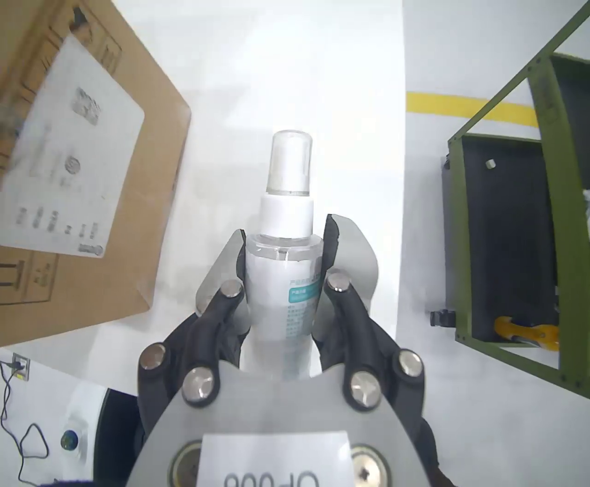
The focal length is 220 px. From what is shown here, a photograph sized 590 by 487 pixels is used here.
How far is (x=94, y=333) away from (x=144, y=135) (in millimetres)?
221

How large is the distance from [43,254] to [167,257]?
11.7cm

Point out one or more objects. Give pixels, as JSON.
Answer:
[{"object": "clear spray bottle", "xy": [286, 276]}]

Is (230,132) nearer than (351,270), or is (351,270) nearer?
(351,270)

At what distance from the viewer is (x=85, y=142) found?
144 mm

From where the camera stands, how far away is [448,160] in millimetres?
788

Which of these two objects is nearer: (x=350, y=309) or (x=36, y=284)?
(x=350, y=309)

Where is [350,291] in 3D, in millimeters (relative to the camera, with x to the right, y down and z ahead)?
(25, 21, 84)

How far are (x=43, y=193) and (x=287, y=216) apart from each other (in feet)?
0.476

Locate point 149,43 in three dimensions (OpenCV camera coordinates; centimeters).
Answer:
(-18.4, -26.7, 28.6)

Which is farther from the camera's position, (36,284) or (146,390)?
(36,284)

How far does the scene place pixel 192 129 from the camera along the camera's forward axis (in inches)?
10.23

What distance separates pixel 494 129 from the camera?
0.805m

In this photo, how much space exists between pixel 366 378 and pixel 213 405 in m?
0.040

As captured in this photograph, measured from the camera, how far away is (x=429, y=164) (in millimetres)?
832

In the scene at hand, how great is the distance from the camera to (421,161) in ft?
2.747

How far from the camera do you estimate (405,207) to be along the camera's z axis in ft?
2.690

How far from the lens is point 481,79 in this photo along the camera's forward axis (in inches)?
33.72
